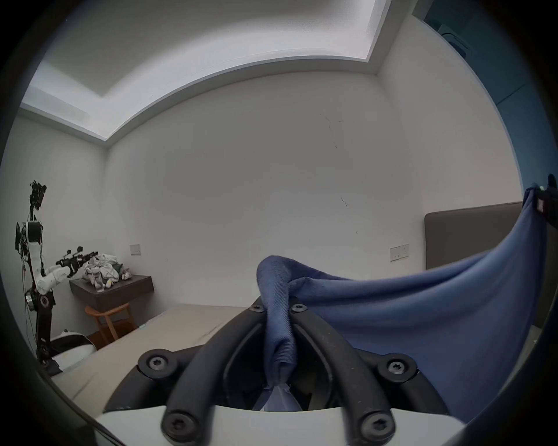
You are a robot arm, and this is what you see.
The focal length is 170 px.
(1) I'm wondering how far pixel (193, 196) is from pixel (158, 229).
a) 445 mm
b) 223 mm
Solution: a
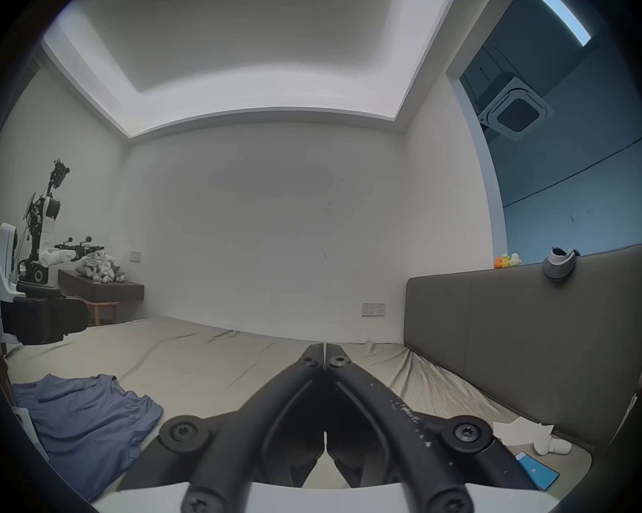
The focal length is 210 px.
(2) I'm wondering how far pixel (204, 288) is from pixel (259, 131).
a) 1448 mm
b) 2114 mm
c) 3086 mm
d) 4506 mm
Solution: a
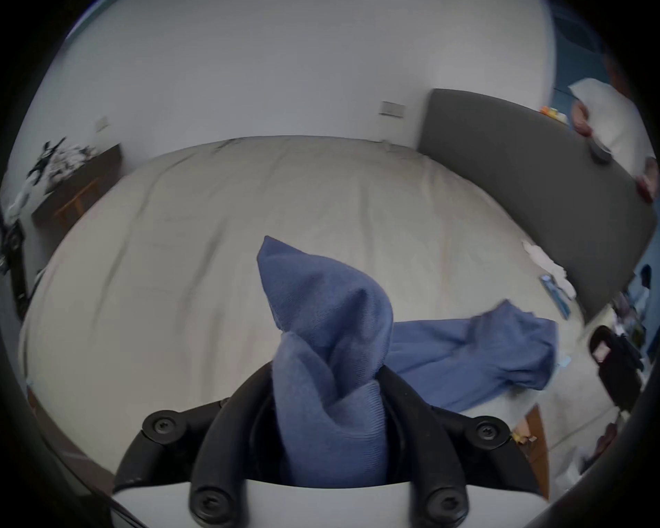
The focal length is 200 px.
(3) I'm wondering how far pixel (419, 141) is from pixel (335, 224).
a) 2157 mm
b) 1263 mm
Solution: b
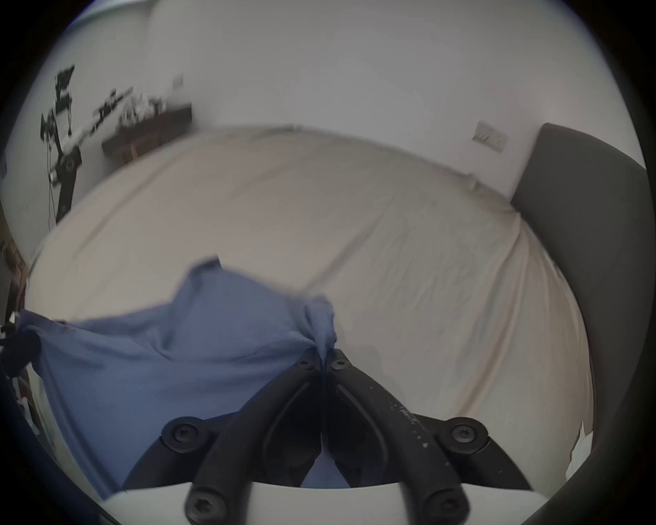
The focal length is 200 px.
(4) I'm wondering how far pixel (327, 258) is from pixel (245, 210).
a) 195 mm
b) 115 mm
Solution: a
